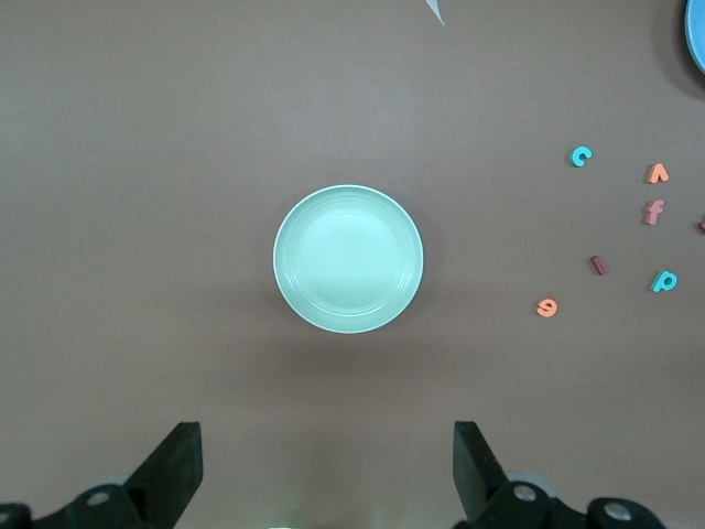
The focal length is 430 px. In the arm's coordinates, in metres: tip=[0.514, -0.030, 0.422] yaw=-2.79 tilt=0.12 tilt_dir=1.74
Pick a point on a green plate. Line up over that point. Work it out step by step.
Green plate: at (348, 250)
Going straight down, the gripper lands at: (355, 250)
Error right in the picture ≈ -0.009 m
Error up in the picture ≈ -0.001 m
Picture right, in the arm's axes = (cos(yaw), sin(yaw)) = (cos(-2.79), sin(-2.79)) = (-0.939, -0.344)
Picture up, in the arm's axes = (-sin(yaw), cos(yaw)) = (0.344, -0.939)
Move = error right × picture right + error up × picture up = -0.009 × (-0.939, -0.344) + (-0.001) × (0.344, -0.939) = (0.008, 0.004) m
Target = tip + move = (0.514, -0.030) + (0.008, 0.004) = (0.522, -0.026) m
Distance to move = √(0.008² + 0.004²) = 0.009 m
Lined up before moving (within 0.02 m)? 0.009 < 0.02, so yes
